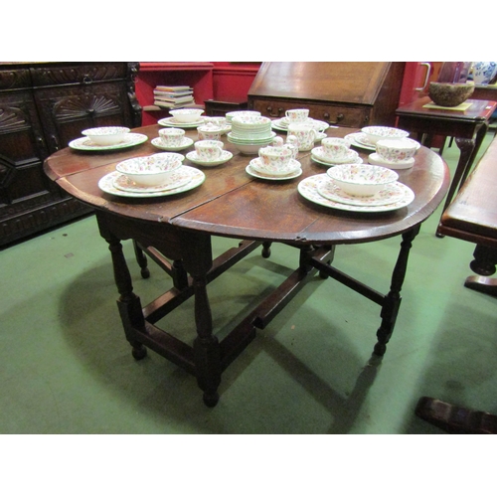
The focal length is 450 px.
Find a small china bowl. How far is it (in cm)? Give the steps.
Location: (362, 178)
Edge pixels: (328, 175), (397, 179)
Apparent span = sqrt((397 - 328)**2 + (179 - 175)**2) = 69 px
Real span ~ 16.5 cm
Distance from the camera = focal length * real span / apparent span = 450 * 16.5 / 69 = 107.6 cm
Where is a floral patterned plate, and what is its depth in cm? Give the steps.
Location: (317, 198)
Edge pixels: (297, 189), (410, 203)
Apparent span = sqrt((410 - 297)**2 + (203 - 189)**2) = 114 px
Real span ~ 27.7 cm
Distance from the camera = focal length * real span / apparent span = 450 * 27.7 / 114 = 109.3 cm
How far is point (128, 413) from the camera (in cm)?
136.1
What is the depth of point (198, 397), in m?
1.419
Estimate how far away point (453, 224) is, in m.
0.948
